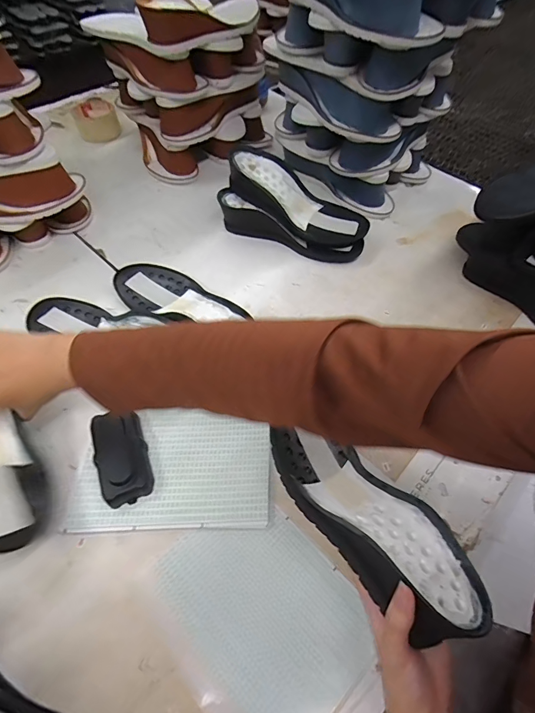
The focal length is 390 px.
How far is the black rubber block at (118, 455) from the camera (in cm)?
43.0
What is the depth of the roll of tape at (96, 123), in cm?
84.4
